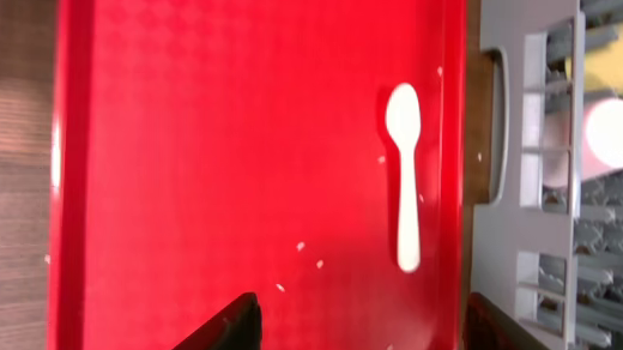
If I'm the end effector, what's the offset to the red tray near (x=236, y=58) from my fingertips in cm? The red tray near (x=236, y=58) is 9.4 cm to the left, 2.4 cm up and 22.0 cm forward.
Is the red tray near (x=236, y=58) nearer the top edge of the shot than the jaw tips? Yes.
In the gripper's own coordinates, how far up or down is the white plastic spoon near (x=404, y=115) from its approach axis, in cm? In the tool frame, the vertical correction needed to align with the white plastic spoon near (x=404, y=115) is 2.8 cm down.
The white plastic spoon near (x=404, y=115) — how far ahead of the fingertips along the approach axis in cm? 24.8 cm in the pointing direction.
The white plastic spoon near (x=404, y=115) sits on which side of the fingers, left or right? Going by the photo, right.
